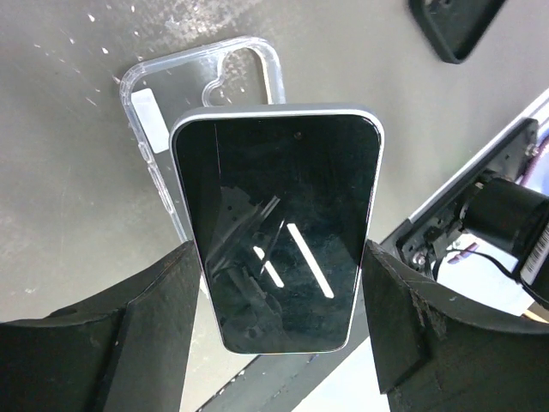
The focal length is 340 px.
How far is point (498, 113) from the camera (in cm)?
31.2
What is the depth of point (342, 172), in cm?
11.6
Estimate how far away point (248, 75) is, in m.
0.17
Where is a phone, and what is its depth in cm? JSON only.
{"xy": [279, 179], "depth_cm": 11.8}
